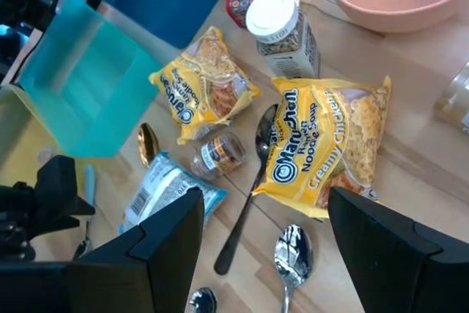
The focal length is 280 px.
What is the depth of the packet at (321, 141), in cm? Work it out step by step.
Real size ≈ 13.2 cm
Endpoints: (311, 217), (330, 79)
Size in the image = √((330 - 311)² + (217 - 79)²) = 139 px
Depth = focal length · real size / size in the image = 280 · 13.2 / 139 = 26.6 cm
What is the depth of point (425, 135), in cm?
26.3
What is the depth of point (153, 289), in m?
0.061
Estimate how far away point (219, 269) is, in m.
0.327
